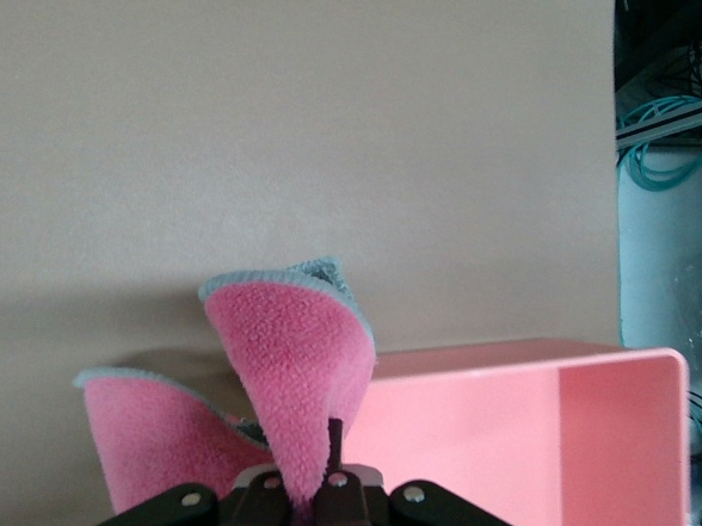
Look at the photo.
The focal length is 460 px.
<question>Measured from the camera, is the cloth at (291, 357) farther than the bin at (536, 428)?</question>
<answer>no</answer>
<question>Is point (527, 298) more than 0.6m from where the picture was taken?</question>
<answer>no</answer>
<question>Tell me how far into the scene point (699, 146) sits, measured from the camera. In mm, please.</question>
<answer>Looks like 1205mm.</answer>
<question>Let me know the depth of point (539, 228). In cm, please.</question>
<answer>Depth: 37cm.</answer>
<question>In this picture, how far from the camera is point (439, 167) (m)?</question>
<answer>Roughly 0.35m.</answer>
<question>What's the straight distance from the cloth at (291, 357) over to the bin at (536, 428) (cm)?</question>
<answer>Just about 30cm.</answer>
